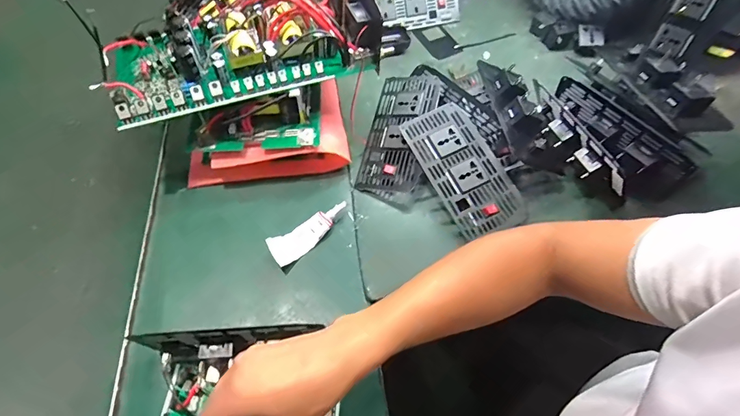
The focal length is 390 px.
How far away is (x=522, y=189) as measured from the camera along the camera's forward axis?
55.0 centimetres

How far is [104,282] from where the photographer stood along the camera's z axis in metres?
0.70

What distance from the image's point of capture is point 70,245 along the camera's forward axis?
0.68m

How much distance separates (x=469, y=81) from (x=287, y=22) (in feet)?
1.00

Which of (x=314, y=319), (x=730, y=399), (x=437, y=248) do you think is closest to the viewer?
(x=730, y=399)

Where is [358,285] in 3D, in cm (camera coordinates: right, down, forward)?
(-1.6, 9.5, 47.9)

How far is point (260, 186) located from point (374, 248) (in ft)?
0.63

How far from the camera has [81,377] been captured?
2.074 ft

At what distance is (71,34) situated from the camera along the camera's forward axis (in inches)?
64.81

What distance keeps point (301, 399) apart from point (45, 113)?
0.73m

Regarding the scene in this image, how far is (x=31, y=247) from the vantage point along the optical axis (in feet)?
2.10

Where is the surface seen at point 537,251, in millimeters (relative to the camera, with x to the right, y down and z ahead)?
(149, 39, 360)

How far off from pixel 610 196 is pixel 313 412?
45.8 cm

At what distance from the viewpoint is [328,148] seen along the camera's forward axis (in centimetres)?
53.3

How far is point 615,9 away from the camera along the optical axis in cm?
66.0

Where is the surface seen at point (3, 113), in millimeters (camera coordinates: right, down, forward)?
(-639, -164, 630)

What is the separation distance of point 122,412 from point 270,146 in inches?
13.67

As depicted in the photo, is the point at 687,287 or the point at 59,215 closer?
the point at 687,287

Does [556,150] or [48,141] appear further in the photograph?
[48,141]

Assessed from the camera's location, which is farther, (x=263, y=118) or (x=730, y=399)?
(x=263, y=118)

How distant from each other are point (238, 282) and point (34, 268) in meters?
0.45

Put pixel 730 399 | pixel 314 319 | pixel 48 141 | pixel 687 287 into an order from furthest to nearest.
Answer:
1. pixel 48 141
2. pixel 314 319
3. pixel 687 287
4. pixel 730 399

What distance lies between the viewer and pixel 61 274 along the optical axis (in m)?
0.66
